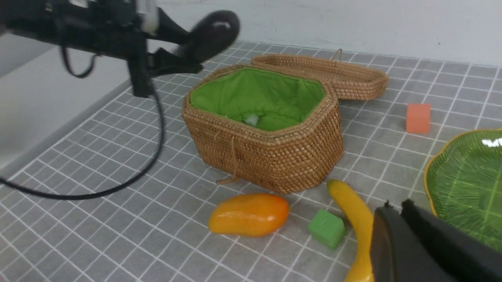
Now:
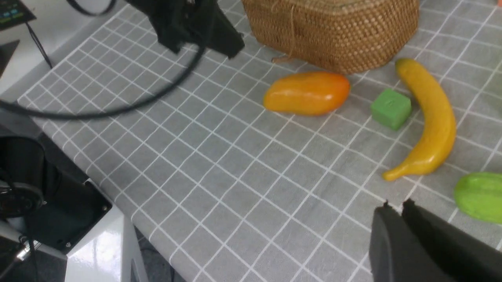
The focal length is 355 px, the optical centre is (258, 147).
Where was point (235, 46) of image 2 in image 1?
moved
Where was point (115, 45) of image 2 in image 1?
[62, 166]
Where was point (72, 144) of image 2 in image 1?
[4, 277]
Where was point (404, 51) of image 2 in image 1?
[334, 172]
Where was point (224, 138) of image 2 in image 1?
[168, 264]
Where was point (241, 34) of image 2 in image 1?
[189, 156]
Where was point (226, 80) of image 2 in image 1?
[173, 201]
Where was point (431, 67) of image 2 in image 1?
[358, 187]
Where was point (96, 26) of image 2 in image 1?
[44, 148]
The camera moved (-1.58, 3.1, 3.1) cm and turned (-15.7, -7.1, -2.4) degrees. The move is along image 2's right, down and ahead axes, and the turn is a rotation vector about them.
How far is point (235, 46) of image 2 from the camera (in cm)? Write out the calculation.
In image 1: it moved, so can't triangulate
Estimated depth ~ 37.7 cm
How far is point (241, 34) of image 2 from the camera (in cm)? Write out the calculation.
In image 1: (189, 156)
Lens distortion: small
Without the rotation = (189, 156) rotated by (15.7, 7.1, 2.4) degrees = (234, 55)
Shift in y = 55 - 34 = 21 px
Pixels from centre = 55 - 147 = -92 px
Depth = (focal length * move down - pixels from centre * move ahead) / shift = (355 * 3.1 - (-92) * 3.1) / 21 = (1100.5 - (-285.2)) / 21 = 1385.7 / 21 = 66.0 cm
